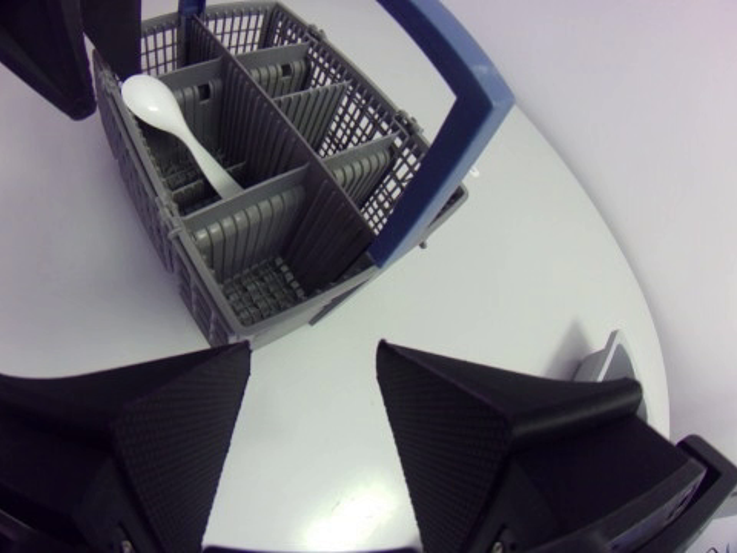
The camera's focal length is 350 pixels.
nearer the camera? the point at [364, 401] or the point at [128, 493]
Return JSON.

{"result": "point at [128, 493]"}

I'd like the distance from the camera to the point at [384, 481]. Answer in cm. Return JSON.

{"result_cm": 23.2}

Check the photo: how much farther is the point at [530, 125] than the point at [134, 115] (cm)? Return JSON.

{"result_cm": 38.9}

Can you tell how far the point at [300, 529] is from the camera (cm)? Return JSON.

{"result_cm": 19.5}

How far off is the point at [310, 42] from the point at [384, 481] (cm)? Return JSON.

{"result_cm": 32.9}

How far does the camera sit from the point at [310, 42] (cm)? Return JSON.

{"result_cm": 21.0}

